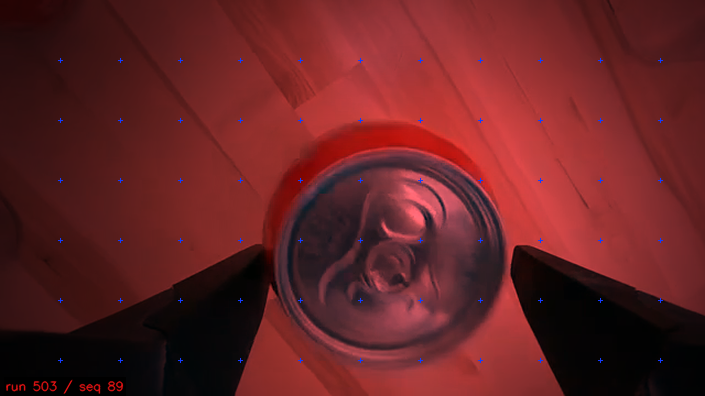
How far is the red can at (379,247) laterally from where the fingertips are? 0.4 cm to the left
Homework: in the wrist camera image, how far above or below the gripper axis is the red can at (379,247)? 1.0 cm up
